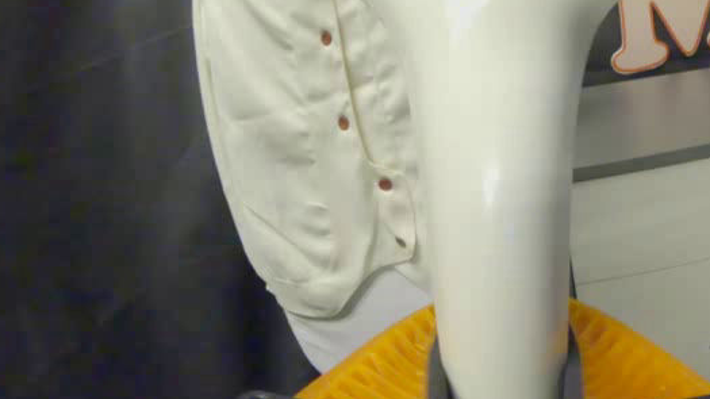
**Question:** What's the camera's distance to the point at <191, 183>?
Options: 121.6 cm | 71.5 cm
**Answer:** 71.5 cm

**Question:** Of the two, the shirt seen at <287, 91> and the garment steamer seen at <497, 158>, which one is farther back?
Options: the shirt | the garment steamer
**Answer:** the shirt

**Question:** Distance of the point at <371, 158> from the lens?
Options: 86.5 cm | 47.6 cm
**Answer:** 47.6 cm

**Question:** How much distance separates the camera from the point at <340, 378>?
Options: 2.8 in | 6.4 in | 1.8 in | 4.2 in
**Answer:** 4.2 in

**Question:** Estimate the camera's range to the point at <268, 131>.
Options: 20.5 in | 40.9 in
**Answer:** 20.5 in

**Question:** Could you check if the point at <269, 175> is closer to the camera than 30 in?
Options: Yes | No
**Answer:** Yes

